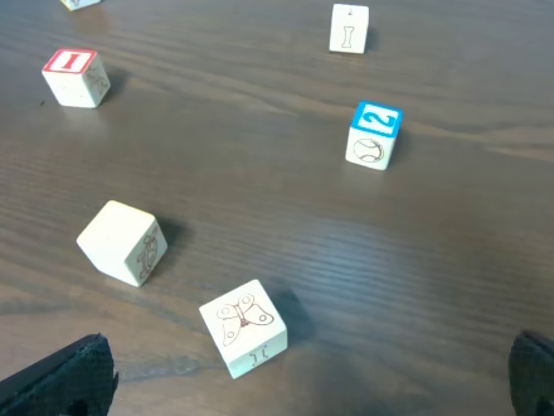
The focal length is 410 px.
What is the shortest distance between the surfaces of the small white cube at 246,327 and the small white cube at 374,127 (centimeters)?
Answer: approx. 11.4 cm
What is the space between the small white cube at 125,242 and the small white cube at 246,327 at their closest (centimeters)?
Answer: approx. 4.5 cm
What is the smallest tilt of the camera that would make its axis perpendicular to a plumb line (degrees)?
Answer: approx. 53°
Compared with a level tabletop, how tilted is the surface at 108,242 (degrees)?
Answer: approx. 3°
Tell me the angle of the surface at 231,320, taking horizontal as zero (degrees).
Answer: approx. 6°
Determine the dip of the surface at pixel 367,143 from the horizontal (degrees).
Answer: approx. 88°
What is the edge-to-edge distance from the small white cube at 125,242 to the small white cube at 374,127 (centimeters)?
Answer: approx. 12.6 cm
